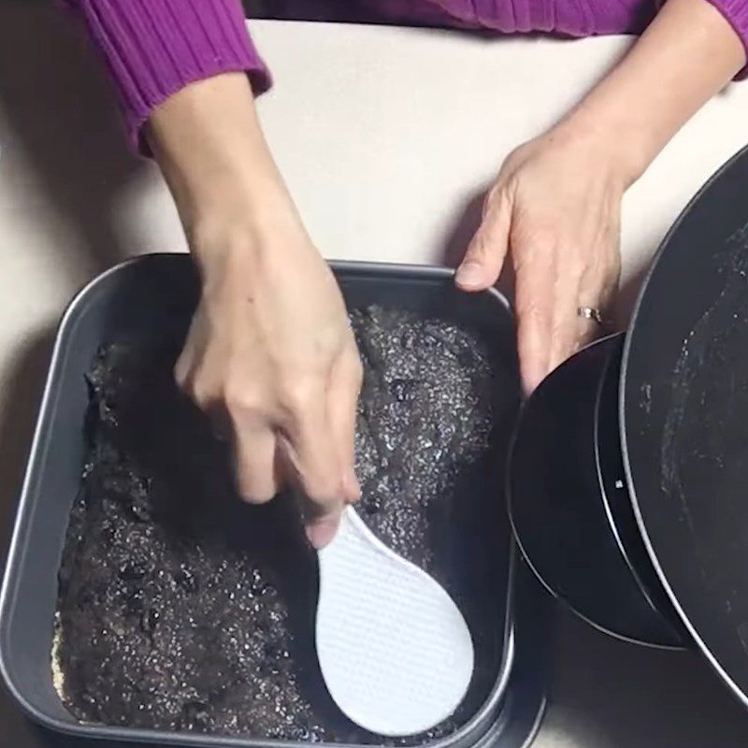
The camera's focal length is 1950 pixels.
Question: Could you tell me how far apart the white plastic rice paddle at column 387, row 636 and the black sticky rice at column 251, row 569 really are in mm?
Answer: 74 mm

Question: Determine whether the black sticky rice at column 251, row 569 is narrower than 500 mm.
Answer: yes

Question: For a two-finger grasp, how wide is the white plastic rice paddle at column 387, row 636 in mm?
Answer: 65 mm

